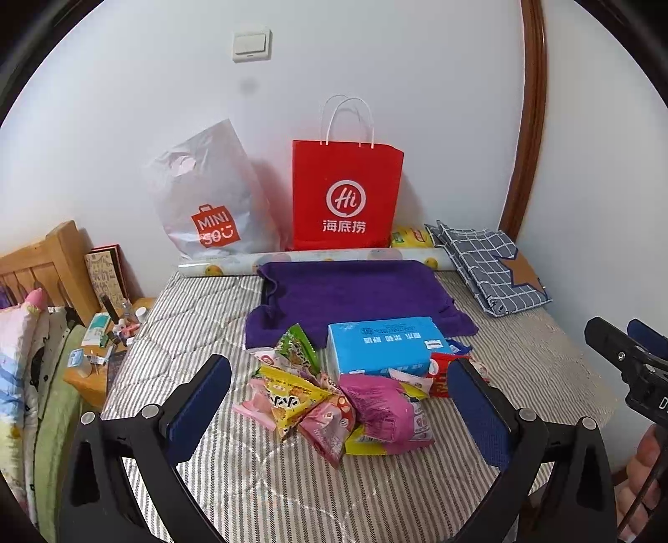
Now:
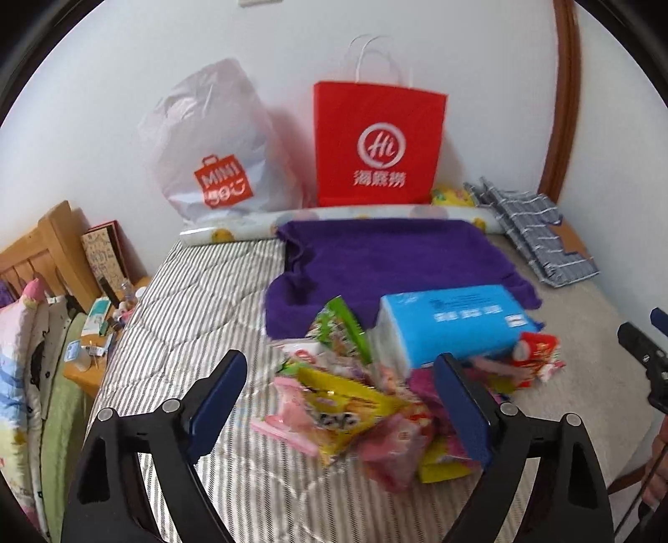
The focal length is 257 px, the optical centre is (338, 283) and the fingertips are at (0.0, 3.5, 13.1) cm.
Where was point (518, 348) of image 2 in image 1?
[431, 365]
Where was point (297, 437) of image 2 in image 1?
[262, 417]
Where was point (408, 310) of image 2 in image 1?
[344, 335]
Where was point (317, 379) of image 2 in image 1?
[273, 373]
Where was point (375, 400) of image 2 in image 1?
[310, 389]
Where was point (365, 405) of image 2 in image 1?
[303, 392]
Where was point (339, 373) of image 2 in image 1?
[290, 372]
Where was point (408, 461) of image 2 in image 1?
[334, 434]
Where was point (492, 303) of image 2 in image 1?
[414, 330]
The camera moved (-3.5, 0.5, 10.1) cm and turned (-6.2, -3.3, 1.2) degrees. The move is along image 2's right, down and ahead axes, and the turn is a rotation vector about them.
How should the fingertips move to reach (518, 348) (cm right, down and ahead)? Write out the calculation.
Match in image 1: (431, 365)
Lens distortion: too large to triangulate
Depth by eye ~ 19.0 cm
Right of the camera ~ 16.7 cm
Down from the camera ~ 6.1 cm
From the fingertips = (right, down, depth) - fingertips = (16.7, 6.1, 19.0) - (0.0, 3.5, 13.1) = (16.7, 2.6, 5.9) cm
If I closed now, would that point be between the fingertips? no
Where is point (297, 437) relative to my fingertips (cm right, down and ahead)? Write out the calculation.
Match in image 1: (262, 417)
Lens distortion: noticeable, but triangulation still works here
Without the rotation = (262, 417) rotated by (6.2, 3.3, -1.2) degrees = (283, 383)
Parallax in y = 383 - 437 = -54 px
Pixels from centre = 383 - 283 = 100 px
Depth = (focal length * move down - pixels from centre * move ahead) / parallax = (257 * 0.5 - 100 * 10.1) / (-54) = (128.5 - 1010) / (-54) = -881.5 / (-54) = 16.3 cm
Right of the camera ~ -3.1 cm
Down from the camera ~ 11.4 cm
From the fingertips = (right, down, depth) - fingertips = (-3.1, 11.4, 16.3) - (0.0, 3.5, 13.1) = (-3.1, 7.9, 3.2) cm
If I closed now, would that point be between the fingertips? no
